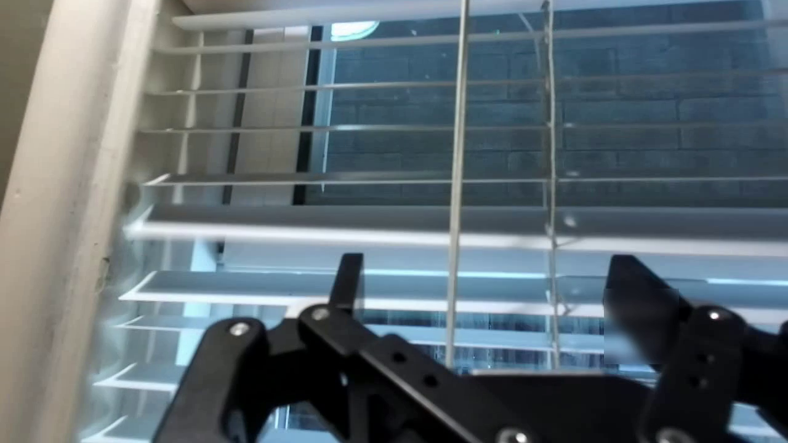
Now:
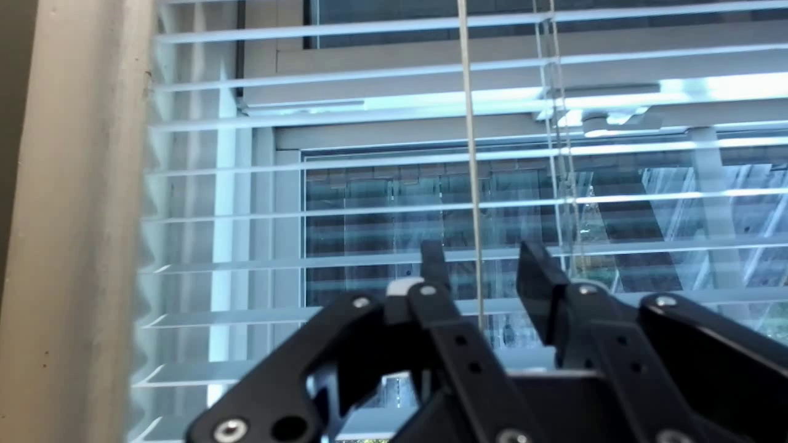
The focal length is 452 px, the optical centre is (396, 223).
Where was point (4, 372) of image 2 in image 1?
out of view
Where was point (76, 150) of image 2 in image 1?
[16, 352]
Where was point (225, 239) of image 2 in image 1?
hidden
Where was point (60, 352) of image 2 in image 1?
out of view
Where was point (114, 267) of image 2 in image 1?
out of view
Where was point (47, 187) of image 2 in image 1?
out of view
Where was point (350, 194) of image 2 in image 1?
hidden
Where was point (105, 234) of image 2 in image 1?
out of view
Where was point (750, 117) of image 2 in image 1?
out of view
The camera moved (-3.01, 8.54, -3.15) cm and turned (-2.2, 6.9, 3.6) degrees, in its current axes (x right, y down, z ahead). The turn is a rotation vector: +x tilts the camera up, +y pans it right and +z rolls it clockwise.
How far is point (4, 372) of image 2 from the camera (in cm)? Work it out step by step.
Same point in image 1: out of view, so can't triangulate
Depth ≈ 17.4 cm
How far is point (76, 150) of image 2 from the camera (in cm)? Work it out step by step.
Same point in image 1: (16, 352)
Lens distortion: small
Without the rotation = (16, 352) rotated by (2.2, -6.9, -3.6) degrees = (-72, 375)
Shift in y = 375 - 150 = 225 px
Pixels from centre = 375 - 223 = 152 px
Depth = (focal length · move down - pixels from centre · move ahead) / shift = (452 · 8.54 - 152 · (-3.15)) / 225 = (3860.08 - (-478.8)) / 225 = 4338.88 / 225 = 19.3 cm
